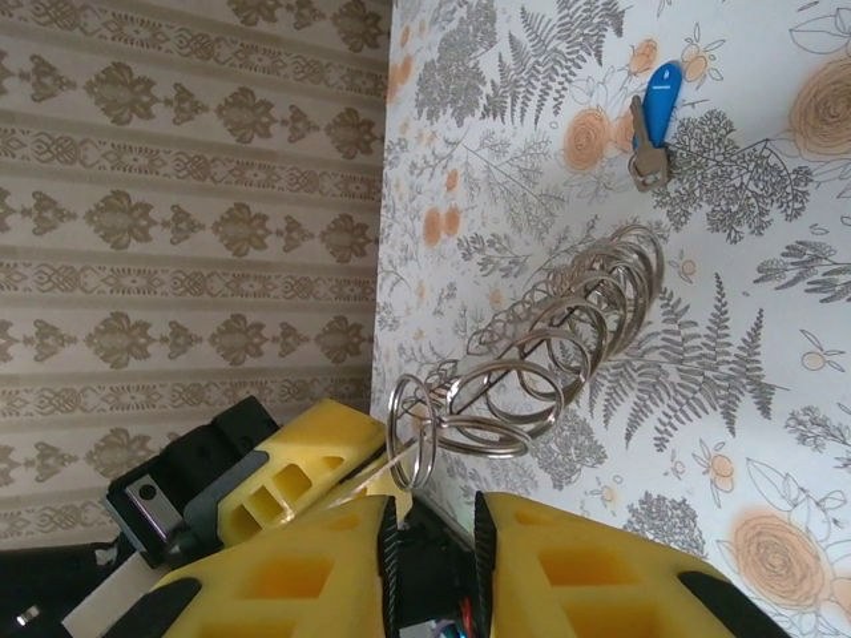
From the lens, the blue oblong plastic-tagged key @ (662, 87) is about 28 centimeters away.
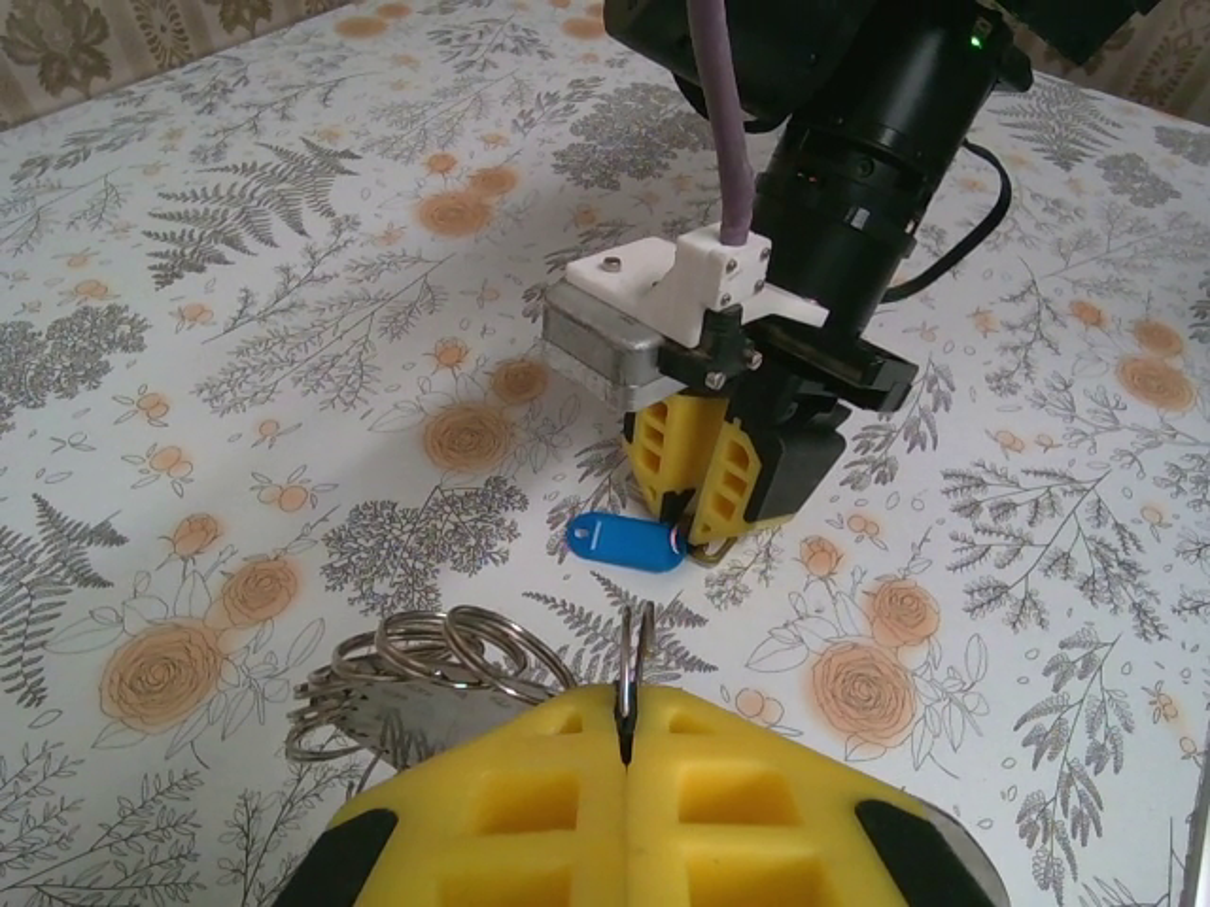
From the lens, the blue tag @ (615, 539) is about 30 centimeters away.
